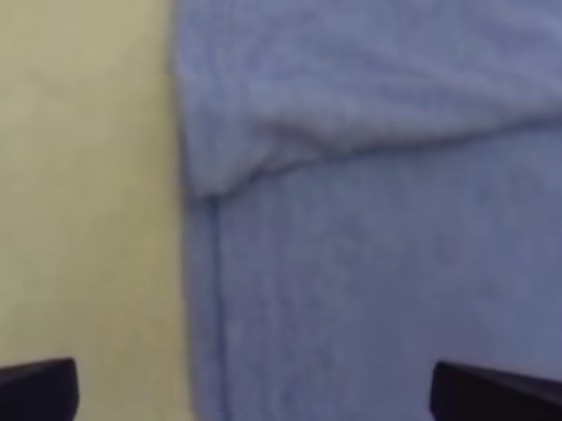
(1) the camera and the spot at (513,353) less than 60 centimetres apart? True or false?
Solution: true
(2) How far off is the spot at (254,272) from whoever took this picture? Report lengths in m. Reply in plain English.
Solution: The z-distance from the camera to the spot at (254,272) is 0.221 metres.
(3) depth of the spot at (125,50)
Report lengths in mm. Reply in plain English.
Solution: Seen from the camera, the spot at (125,50) lies at a depth of 224 millimetres.
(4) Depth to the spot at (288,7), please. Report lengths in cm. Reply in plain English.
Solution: The estimated depth of the spot at (288,7) from the camera is 24.2 centimetres.
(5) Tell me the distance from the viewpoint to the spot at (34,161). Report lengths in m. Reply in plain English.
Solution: The range from the camera to the spot at (34,161) is 0.209 metres.
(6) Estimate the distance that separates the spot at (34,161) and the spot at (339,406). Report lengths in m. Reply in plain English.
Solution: The 3D distance between the spot at (34,161) and the spot at (339,406) comes to 0.146 metres.
